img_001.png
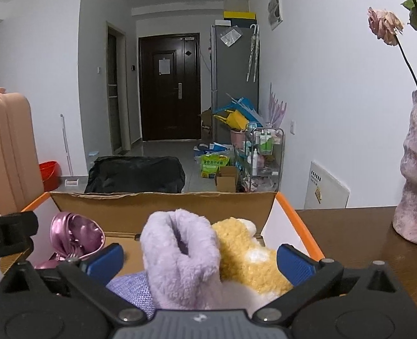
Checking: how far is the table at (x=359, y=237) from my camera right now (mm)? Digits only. 301
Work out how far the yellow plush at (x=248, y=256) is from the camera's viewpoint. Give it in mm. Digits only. 188
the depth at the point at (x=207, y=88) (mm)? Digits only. 4417
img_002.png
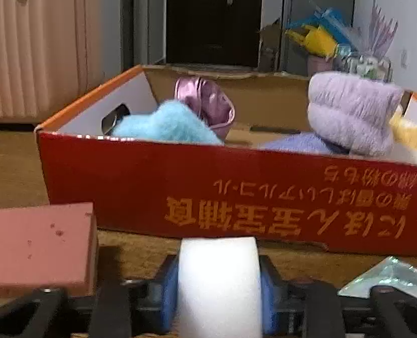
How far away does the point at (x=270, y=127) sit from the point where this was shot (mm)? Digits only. 436
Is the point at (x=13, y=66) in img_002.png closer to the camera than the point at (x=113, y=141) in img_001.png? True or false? true
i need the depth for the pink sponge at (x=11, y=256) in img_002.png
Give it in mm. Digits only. 173
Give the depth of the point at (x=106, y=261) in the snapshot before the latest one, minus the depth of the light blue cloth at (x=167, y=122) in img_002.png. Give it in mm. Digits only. -116
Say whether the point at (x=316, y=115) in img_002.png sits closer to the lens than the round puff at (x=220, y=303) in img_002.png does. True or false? false
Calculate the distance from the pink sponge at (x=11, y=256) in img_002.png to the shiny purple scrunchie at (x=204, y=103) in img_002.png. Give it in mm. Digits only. 236
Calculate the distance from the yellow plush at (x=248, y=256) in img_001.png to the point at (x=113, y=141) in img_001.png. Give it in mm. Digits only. 3608
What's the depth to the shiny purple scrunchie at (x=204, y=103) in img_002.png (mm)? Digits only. 358
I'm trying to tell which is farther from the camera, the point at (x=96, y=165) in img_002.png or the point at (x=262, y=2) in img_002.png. point at (x=262, y=2) in img_002.png
